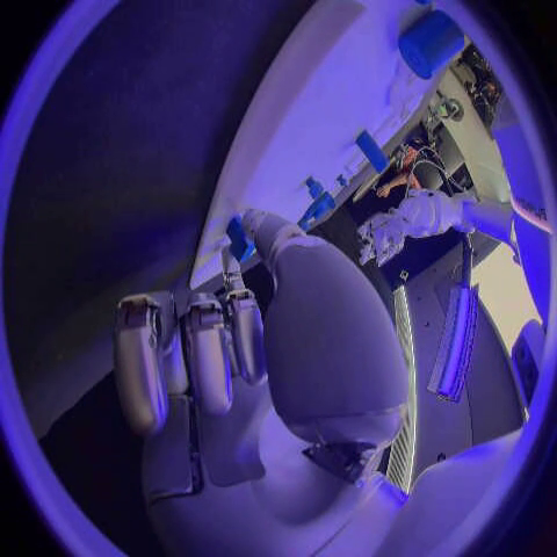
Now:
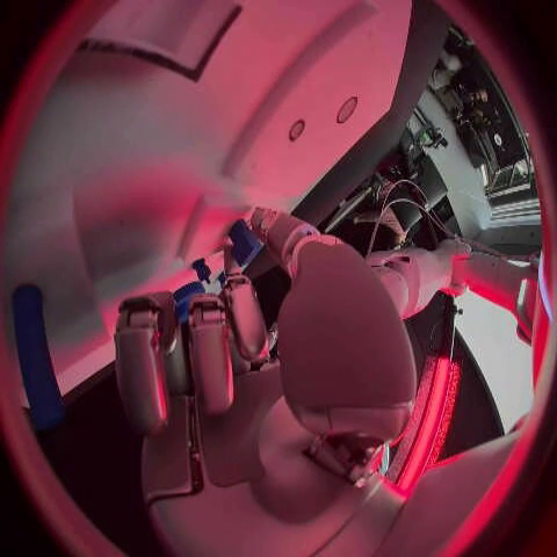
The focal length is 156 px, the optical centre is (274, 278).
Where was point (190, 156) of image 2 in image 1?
[374, 128]
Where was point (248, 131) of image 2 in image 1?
[384, 125]
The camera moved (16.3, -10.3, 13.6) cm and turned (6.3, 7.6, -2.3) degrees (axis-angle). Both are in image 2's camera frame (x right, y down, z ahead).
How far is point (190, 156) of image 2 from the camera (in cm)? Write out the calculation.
Same point in image 1: (374, 128)
Lens distortion: too large to triangulate
Depth by eye ≈ 5.5 cm
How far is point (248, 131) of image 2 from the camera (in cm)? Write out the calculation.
Same point in image 1: (384, 125)
Lens distortion: too large to triangulate
Depth by eye ≈ 6.3 cm
